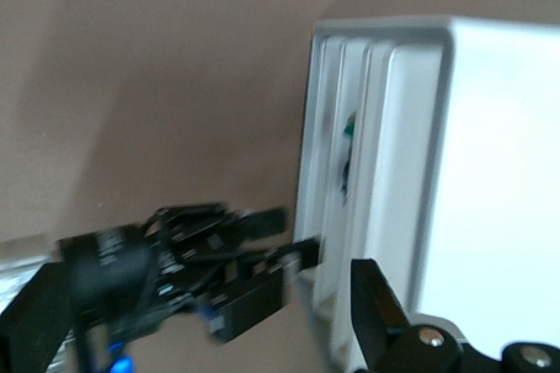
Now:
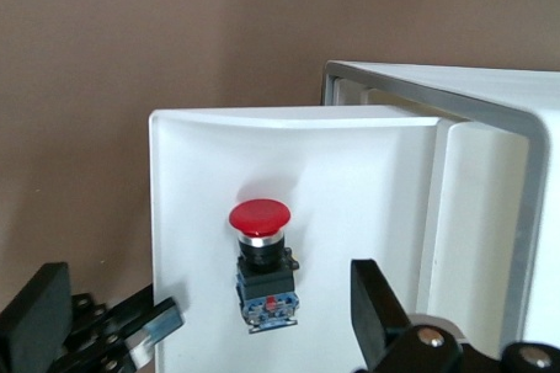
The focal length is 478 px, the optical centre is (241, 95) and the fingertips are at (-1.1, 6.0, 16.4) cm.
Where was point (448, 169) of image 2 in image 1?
[390, 94]
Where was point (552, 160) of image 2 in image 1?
[458, 65]
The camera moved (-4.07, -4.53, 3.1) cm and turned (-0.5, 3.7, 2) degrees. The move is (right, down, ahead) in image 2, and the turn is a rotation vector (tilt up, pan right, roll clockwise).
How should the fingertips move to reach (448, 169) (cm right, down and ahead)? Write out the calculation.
In image 1: (390, 94)
Lens distortion: small
Corrected for the turn = (390, 94) rotated by (0.5, -3.7, -2) degrees = (357, 85)
Shift in x = 357 - 448 = -91 px
Pixels from centre = 357 - 241 = 116 px
Depth = (focal length * move right - pixels from centre * move ahead) / shift = (478 * (-4.07) - 116 * 3.1) / (-91) = (-1945.46 - 359.6) / (-91) = -2305.06 / (-91) = 25.3 cm
Right of the camera = (x - centre x) * depth / focal length = (448 - 241) * 25.3 / 478 = 11.0 cm
Down from the camera = (y - centre y) * depth / focal length = (169 - 95) * 25.3 / 478 = 3.9 cm
Offset = (right, down, depth) - fingertips = (11.0, 3.9, 25.3) - (-1.1, 6.0, 16.4) = (12.1, -2.1, 8.9) cm
Would closing now pinch that exact spot? no
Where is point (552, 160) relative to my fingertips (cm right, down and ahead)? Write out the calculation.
In image 1: (458, 65)
Lens distortion: small
Corrected for the turn = (458, 65) rotated by (0.5, -3.7, -2) degrees = (421, 55)
Shift in x = 421 - 552 = -131 px
Pixels from centre = 421 - 241 = 180 px
Depth = (focal length * move right - pixels from centre * move ahead) / shift = (478 * (-4.07) - 180 * 3.1) / (-131) = (-1945.46 - 558) / (-131) = -2503.46 / (-131) = 19.1 cm
Right of the camera = (x - centre x) * depth / focal length = (552 - 241) * 19.1 / 478 = 12.4 cm
Down from the camera = (y - centre y) * depth / focal length = (160 - 95) * 19.1 / 478 = 2.6 cm
Offset = (right, down, depth) - fingertips = (12.4, 2.6, 19.1) - (-1.1, 6.0, 16.4) = (13.5, -3.4, 2.7) cm
Would closing now pinch that exact spot? no
